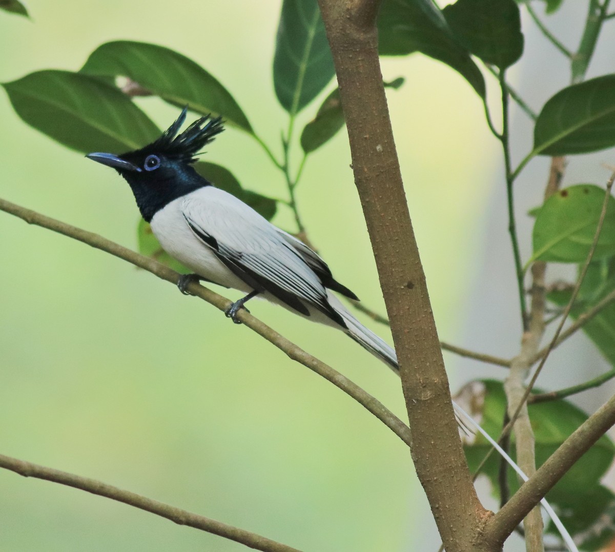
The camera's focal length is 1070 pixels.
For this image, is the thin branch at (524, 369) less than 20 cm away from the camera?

nope

